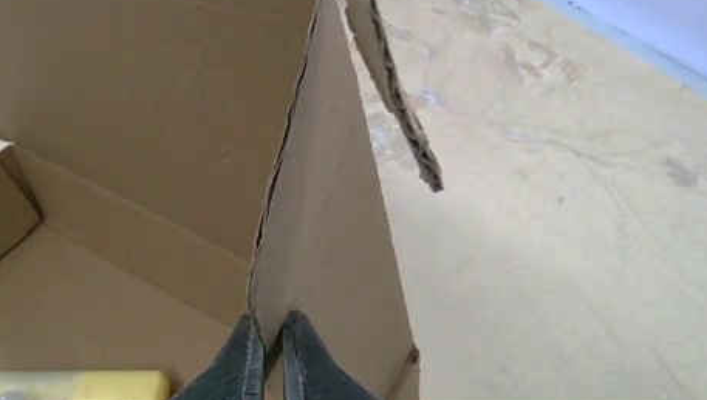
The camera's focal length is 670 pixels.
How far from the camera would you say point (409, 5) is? around 52.9 centimetres
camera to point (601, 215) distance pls around 40.8 centimetres
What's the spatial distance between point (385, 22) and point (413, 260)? around 21.3 centimetres
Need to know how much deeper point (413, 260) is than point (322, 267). around 23.1 centimetres
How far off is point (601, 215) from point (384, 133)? around 13.9 centimetres
